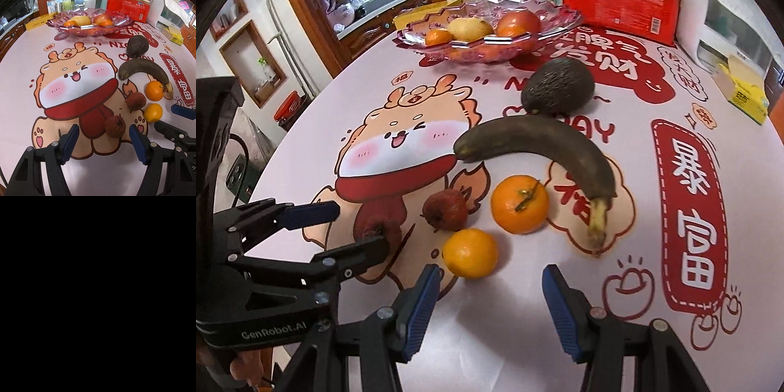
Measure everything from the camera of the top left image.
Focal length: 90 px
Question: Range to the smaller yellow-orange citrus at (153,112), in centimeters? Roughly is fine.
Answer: 13 centimeters

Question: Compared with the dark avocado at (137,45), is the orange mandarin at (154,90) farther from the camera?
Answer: Nope

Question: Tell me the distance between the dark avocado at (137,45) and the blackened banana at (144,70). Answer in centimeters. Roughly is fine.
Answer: 6 centimeters

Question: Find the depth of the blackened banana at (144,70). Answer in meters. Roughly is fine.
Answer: 0.18 meters

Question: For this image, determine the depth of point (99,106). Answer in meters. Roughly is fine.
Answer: 0.15 meters

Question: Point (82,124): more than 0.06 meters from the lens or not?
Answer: Yep

